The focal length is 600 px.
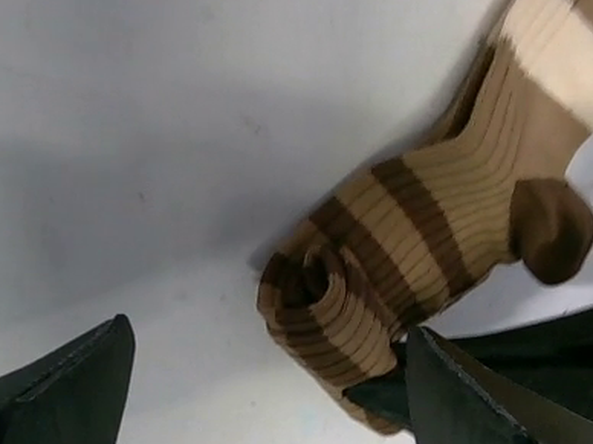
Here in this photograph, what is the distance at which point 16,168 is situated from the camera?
5.43 inches

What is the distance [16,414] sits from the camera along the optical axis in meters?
0.086

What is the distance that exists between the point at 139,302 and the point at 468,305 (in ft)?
0.478

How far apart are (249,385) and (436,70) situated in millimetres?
124

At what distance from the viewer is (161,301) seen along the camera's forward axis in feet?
0.578

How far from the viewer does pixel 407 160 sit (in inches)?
7.39

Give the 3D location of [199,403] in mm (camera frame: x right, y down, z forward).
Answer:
(-34, 64, 206)

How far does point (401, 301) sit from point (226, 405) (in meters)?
0.073

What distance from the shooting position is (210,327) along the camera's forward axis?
0.625 feet

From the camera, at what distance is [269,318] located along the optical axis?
179 mm

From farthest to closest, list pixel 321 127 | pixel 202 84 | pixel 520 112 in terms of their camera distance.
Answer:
pixel 520 112, pixel 321 127, pixel 202 84

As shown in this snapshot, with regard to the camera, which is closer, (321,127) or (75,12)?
(75,12)

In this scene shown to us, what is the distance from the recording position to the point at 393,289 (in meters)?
0.205

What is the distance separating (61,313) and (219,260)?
0.153 feet

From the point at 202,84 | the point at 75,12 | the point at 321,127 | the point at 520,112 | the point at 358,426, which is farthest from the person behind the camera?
the point at 358,426

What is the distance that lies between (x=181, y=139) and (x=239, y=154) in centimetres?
1.7

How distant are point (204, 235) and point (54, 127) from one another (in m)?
0.052

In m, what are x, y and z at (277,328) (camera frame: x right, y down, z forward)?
(-0.006, 0.032, 0.177)

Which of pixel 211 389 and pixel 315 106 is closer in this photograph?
pixel 315 106

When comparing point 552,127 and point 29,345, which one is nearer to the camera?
point 29,345

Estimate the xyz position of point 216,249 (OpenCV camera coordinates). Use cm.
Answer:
(-2.4, 0.8, 17.6)

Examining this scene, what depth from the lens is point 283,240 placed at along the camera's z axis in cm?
18.7

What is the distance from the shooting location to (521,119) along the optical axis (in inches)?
7.93
